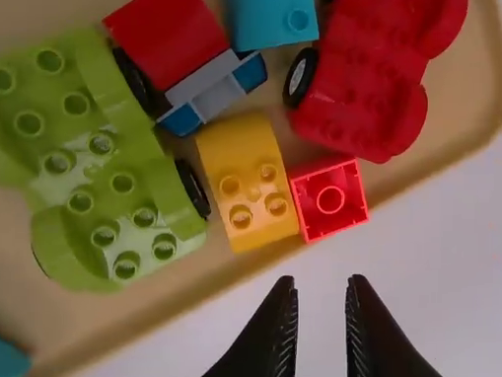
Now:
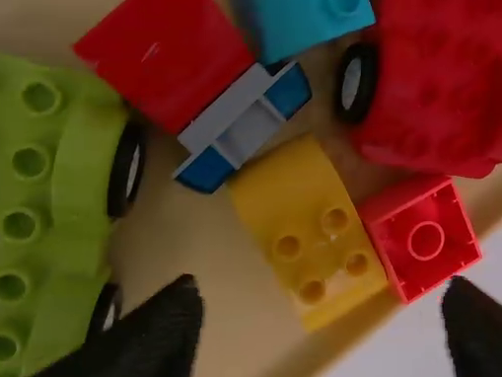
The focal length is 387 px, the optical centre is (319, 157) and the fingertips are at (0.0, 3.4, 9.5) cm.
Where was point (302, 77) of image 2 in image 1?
[262, 64]
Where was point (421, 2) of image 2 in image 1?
[355, 30]
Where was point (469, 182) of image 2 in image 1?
[373, 165]
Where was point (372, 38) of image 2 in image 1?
[317, 48]
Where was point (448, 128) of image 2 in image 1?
[360, 123]
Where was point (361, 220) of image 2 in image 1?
[287, 177]
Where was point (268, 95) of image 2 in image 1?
[235, 73]
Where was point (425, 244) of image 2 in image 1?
[329, 202]
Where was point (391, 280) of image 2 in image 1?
[300, 224]
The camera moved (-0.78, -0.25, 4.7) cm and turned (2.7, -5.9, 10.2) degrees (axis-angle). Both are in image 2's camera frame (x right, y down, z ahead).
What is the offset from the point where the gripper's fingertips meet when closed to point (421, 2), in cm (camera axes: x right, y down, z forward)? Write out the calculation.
Same point in image 1: (355, 30)
Lens distortion: small
With the camera's turn undone = (355, 30) rotated by (-2.7, 5.9, -10.2) degrees = (373, 41)
Shift in x = 373 - 421 = -48 px
Pixels from centre = 373 - 319 = 54 px
Depth = (focal length · move right - pixels from centre · move ahead) / shift = (387 · (-0.78) - 54 · 4.7) / (-48) = (-301.86 - 253.8) / (-48) = -555.66 / (-48) = 11.6 cm
Right of the camera = (x - centre x) · depth / focal length = (421 - 319) · 11.6 / 387 = 3.1 cm
Down from the camera = (y - centre y) · depth / focal length = (2 - 157) · 11.6 / 387 = -4.6 cm
Offset = (right, down, depth) - fingertips = (3.1, -4.6, 11.6) - (0.0, 3.4, 9.5) = (3.1, -8.0, 2.1) cm
Between the fingers? no
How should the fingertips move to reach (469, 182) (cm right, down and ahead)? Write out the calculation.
Same point in image 1: (373, 165)
Lens distortion: small
With the camera's turn undone = (373, 165) rotated by (-2.7, 5.9, -10.2) degrees = (416, 170)
Shift in x = 416 - 469 = -53 px
Pixels from centre = 416 - 319 = 97 px
Depth = (focal length · move right - pixels from centre · move ahead) / shift = (387 · (-0.78) - 97 · 4.7) / (-53) = (-301.86 - 455.9) / (-53) = -757.76 / (-53) = 14.3 cm
Right of the camera = (x - centre x) · depth / focal length = (469 - 319) · 14.3 / 387 = 5.5 cm
Down from the camera = (y - centre y) · depth / focal length = (182 - 157) · 14.3 / 387 = 0.9 cm
Offset = (right, down, depth) - fingertips = (5.5, 0.9, 14.3) - (0.0, 3.4, 9.5) = (5.5, -2.5, 4.8) cm
Between the fingers? no
